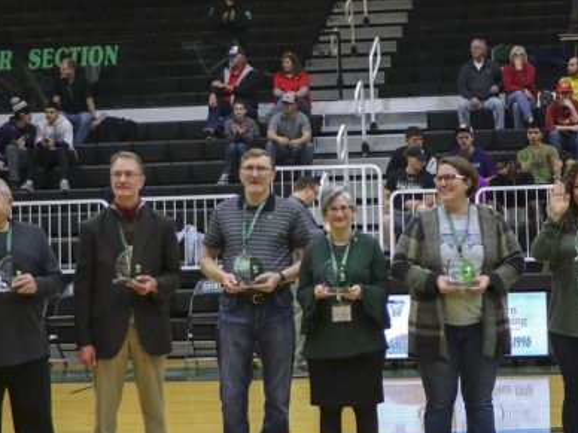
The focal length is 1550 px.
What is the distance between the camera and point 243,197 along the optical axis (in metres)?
8.38

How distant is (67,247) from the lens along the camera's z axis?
1651cm

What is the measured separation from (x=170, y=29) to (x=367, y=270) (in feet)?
52.2

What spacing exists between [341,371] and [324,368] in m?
0.09

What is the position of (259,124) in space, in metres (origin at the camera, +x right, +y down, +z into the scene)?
(-0.35, -1.11, 18.60)

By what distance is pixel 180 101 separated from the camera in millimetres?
20524

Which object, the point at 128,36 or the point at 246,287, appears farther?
the point at 128,36

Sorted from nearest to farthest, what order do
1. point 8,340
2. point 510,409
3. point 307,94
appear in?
point 8,340, point 510,409, point 307,94

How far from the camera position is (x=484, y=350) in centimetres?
783

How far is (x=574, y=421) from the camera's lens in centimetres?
780

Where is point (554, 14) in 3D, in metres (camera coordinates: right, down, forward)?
(3.84, -2.93, 22.17)

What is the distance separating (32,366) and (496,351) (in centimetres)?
235

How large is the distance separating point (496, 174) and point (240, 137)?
11.0ft

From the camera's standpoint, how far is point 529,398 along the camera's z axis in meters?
11.8

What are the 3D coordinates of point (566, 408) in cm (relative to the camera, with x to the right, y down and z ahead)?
(141, 98, 782)

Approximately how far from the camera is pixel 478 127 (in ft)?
61.7

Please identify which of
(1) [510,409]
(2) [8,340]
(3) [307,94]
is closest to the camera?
(2) [8,340]

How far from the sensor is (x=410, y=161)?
1580cm

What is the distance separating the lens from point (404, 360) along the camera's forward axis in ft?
47.8

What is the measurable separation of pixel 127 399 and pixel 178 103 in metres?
8.46

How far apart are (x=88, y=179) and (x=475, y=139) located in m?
4.66

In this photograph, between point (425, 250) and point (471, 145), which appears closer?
point (425, 250)

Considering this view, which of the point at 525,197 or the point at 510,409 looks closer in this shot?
the point at 510,409
